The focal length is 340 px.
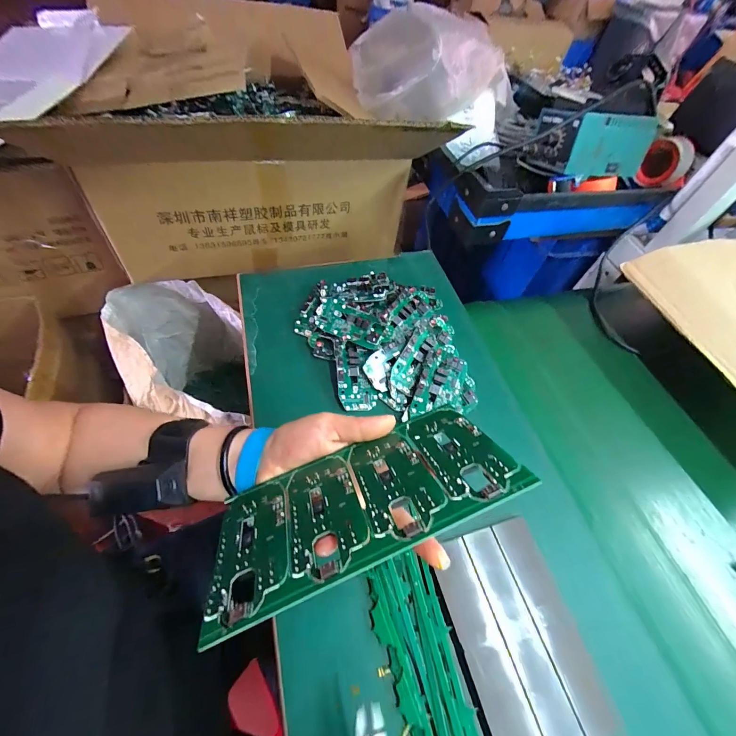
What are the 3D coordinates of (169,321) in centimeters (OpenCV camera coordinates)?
(-42.0, -9.8, 72.8)

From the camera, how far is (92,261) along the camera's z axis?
642 mm

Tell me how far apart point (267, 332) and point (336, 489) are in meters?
0.262

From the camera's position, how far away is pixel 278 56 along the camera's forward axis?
651 millimetres

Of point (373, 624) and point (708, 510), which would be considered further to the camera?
point (708, 510)

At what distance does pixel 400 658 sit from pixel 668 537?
30.1 cm

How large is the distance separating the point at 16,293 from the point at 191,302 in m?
0.286

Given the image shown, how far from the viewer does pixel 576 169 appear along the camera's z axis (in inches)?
21.86

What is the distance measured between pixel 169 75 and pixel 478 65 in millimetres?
466

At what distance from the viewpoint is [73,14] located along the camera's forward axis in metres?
0.504

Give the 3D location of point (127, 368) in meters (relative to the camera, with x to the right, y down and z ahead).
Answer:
(-0.389, 0.001, 0.558)

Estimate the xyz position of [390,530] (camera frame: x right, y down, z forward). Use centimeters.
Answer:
(1.2, 9.0, 19.0)

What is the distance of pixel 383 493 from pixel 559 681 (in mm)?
210

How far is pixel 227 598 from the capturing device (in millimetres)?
186

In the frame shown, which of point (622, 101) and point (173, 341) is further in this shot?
point (173, 341)

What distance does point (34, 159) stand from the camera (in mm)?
420

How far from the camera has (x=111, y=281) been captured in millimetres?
681

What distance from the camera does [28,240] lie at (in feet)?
1.902

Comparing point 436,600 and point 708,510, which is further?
point 708,510

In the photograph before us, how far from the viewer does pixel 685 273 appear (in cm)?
45.3

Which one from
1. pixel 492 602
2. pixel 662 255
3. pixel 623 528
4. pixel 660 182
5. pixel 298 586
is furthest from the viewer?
pixel 660 182

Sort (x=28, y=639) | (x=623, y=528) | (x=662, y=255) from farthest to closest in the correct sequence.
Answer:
(x=662, y=255), (x=623, y=528), (x=28, y=639)

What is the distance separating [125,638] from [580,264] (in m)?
0.914
